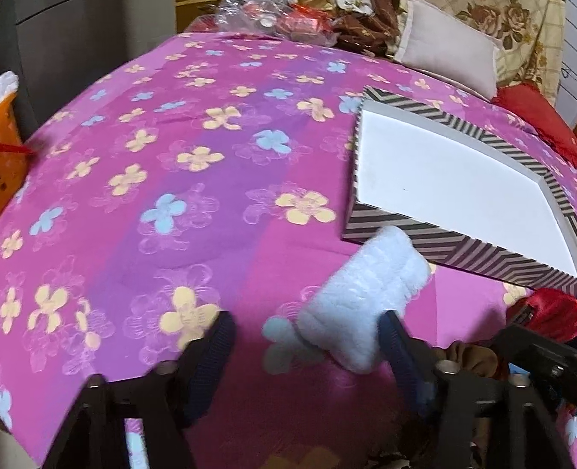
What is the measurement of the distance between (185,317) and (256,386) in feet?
0.186

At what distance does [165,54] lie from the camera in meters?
0.436

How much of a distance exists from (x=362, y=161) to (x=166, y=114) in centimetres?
24.3

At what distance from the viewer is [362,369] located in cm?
11.3

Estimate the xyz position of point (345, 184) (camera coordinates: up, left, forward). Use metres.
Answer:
(0.043, -0.049, 0.219)

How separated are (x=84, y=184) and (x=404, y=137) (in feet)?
1.171

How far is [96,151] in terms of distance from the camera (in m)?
0.240

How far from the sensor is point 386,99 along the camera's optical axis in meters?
0.288

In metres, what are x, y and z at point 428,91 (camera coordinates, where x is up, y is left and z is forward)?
(0.299, -0.278, 0.427)

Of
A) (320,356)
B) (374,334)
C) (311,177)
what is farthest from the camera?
(311,177)

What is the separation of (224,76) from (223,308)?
384 mm

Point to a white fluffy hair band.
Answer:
(363, 288)

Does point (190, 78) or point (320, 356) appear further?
point (190, 78)

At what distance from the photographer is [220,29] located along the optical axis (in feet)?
1.910

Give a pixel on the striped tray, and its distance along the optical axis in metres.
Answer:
(457, 254), 0.156 metres

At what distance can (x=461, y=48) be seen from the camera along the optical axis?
599mm

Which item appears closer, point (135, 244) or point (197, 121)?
point (135, 244)

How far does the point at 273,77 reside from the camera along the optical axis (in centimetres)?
37.2

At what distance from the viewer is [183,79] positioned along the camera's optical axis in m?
0.366
